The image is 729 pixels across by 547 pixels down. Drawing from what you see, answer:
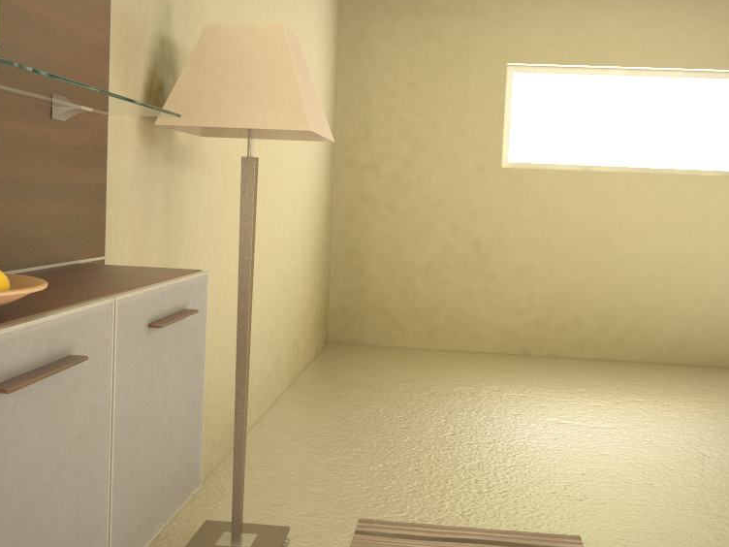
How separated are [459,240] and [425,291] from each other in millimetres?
514

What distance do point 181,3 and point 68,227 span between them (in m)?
1.23

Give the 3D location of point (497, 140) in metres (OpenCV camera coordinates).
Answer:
(1.09, -1.09, 6.97)

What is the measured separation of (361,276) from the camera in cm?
718

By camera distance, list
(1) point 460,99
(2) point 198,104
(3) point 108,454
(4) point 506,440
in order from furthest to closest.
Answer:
(1) point 460,99
(4) point 506,440
(2) point 198,104
(3) point 108,454

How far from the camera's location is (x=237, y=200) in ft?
13.1

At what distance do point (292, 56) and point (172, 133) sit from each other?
1.96 feet

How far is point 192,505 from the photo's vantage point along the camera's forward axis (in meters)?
3.42

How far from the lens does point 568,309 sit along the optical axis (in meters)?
7.02

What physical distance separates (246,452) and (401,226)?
3328 mm

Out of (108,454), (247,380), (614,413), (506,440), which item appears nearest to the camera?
(108,454)

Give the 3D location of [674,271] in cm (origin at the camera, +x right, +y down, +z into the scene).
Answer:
(250, -2, 691)

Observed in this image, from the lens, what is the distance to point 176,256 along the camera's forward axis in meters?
3.17

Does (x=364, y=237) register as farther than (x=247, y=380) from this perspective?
Yes

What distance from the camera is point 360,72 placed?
7038mm

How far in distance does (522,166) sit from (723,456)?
10.7ft

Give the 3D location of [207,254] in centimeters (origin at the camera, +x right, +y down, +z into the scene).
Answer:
(-65, -8, 357)

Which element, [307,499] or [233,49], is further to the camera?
[307,499]

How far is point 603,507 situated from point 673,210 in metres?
3.89

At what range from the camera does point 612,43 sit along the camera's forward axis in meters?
6.81

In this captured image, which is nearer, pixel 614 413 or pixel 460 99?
pixel 614 413

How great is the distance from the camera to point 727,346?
272 inches

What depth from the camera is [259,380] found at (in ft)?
15.4
